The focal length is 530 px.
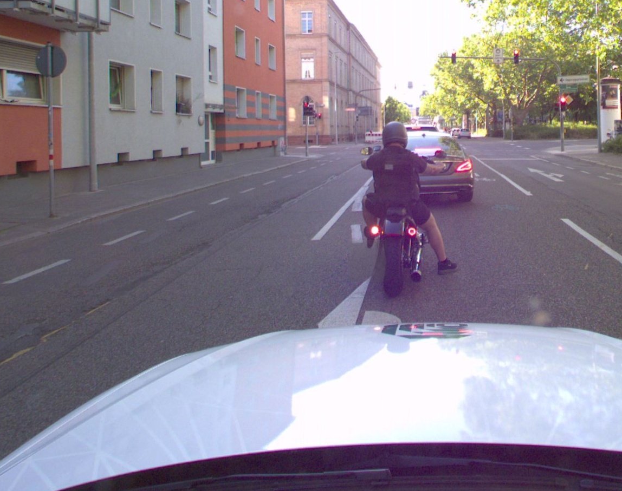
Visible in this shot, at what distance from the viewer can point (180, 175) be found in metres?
18.7

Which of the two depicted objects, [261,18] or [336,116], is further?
[336,116]

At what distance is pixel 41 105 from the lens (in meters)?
12.9

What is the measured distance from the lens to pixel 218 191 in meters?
14.9

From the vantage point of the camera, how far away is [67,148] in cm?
1375

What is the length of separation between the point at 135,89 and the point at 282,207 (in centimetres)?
785

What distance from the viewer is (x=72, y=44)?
1340 centimetres

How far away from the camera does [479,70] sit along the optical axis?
179 ft

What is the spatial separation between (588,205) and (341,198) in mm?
5206

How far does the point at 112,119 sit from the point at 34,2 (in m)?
4.53

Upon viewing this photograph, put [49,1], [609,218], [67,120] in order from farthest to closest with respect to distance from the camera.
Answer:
[67,120], [49,1], [609,218]

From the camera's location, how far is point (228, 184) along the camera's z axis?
54.5 feet

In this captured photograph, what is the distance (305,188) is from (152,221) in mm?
5186

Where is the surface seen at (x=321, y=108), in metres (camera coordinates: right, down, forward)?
(1.00, -12.37, 47.92)

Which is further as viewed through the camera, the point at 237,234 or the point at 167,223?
the point at 167,223

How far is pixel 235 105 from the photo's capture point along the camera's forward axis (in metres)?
23.9

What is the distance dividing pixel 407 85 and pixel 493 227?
44.6 m

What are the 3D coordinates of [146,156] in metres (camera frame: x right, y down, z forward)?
(-4.84, -2.78, 17.05)

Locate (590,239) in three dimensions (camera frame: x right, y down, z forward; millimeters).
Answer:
(3705, -14, 6568)

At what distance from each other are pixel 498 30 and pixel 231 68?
4190 centimetres

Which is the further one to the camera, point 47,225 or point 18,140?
point 18,140

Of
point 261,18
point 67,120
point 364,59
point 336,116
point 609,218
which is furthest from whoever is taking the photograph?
point 364,59

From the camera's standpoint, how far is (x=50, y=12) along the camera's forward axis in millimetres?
11065
